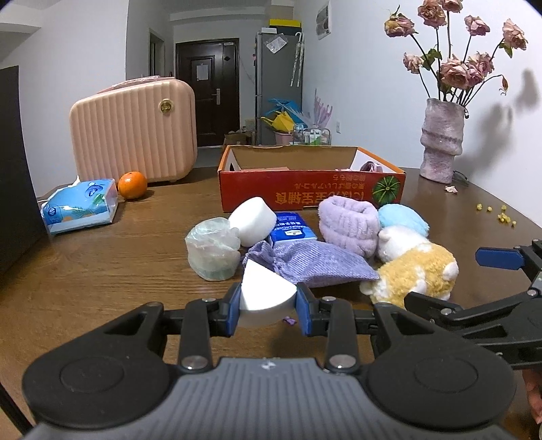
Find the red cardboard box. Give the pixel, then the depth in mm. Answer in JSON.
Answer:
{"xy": [305, 190], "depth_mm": 400}

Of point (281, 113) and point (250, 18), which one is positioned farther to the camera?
point (250, 18)

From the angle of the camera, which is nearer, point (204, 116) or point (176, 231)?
point (176, 231)

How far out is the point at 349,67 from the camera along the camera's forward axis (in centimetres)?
149.9

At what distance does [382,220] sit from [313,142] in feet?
5.74

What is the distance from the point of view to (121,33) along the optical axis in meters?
1.72

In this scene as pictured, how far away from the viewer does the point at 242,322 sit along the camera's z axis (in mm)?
132

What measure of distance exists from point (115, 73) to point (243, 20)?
9.229ft

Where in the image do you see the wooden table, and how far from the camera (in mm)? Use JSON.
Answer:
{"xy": [102, 271], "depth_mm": 268}

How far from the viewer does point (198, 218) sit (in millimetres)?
395

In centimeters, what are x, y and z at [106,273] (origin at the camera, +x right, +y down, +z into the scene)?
(-20.3, 5.8, 26.5)

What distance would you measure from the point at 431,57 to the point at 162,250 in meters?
0.70

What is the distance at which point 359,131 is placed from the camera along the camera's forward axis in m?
1.53

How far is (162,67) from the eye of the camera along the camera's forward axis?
3165 millimetres

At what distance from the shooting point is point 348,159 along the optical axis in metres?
0.61

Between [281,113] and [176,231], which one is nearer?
[176,231]

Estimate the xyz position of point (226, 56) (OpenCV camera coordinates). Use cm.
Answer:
(-79.0, -309.5, 380.1)

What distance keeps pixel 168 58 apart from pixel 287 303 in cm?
471.8

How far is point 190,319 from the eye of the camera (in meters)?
0.08
